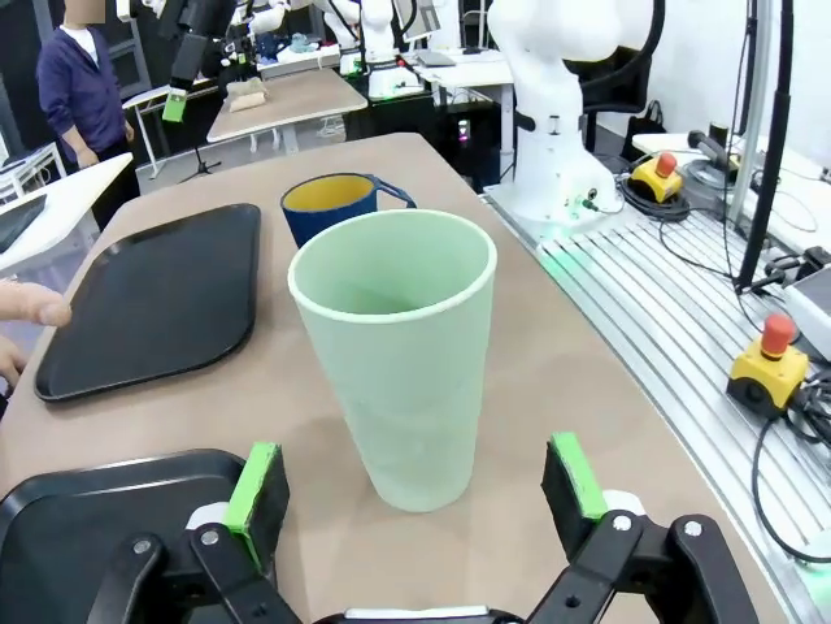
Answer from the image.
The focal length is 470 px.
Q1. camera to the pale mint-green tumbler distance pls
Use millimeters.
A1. 243

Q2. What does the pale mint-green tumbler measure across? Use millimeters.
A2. 73

